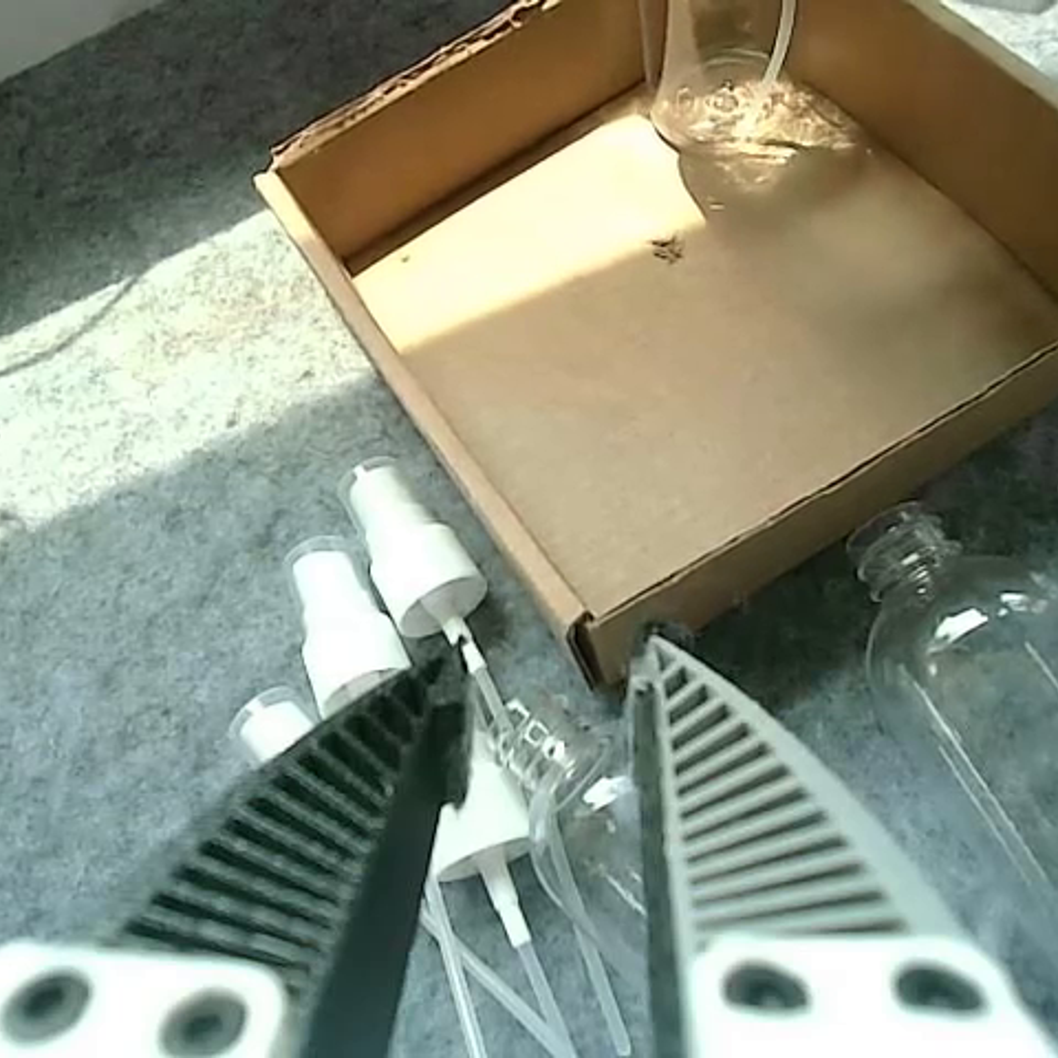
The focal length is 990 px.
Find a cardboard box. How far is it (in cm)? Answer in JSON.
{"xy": [452, 133], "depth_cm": 27.8}
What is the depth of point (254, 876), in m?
0.093
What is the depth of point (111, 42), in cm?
35.6
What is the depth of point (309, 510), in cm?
25.8
